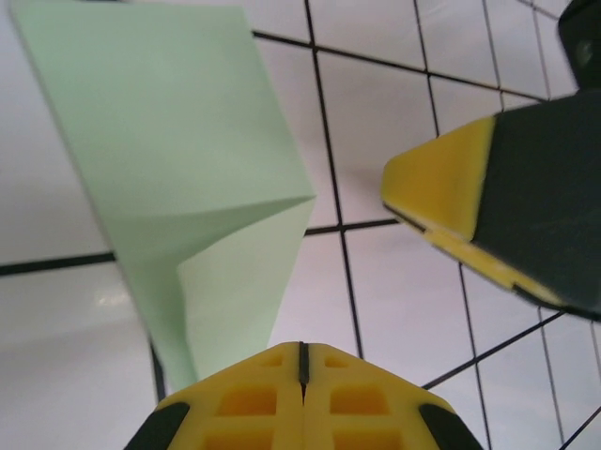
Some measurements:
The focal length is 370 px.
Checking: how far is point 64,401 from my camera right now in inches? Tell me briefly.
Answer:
Approximately 5 inches.
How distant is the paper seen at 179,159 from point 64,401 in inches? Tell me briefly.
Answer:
Approximately 4 inches.
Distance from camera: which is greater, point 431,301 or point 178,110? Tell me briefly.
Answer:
Point 431,301 is further.
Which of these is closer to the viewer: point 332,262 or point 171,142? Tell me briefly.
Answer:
Pretty sure it's point 171,142.
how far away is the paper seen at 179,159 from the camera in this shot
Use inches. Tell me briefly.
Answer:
Maybe 6 inches.
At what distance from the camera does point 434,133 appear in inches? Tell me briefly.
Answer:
Depth: 10 inches.
